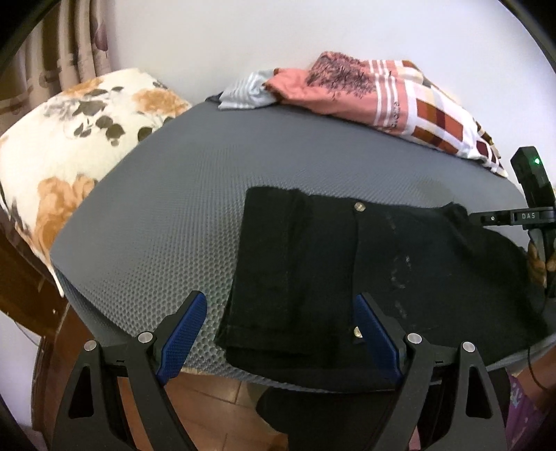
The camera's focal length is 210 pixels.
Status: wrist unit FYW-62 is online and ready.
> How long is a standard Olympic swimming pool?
50 metres
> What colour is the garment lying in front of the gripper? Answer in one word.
Black
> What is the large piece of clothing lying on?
It is lying on a flat grey fabric-covered surface.
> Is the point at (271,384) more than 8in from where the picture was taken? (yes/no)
No
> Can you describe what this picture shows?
A robot gripper's camera looks over a padded surface with a dark garment laid on it, patterned fabric at the back and another gripper at the right.
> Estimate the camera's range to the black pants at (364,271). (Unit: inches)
Close to 6.5in.
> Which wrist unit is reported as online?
FYW-62
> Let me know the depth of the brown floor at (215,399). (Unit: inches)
About 19.5in from the camera.
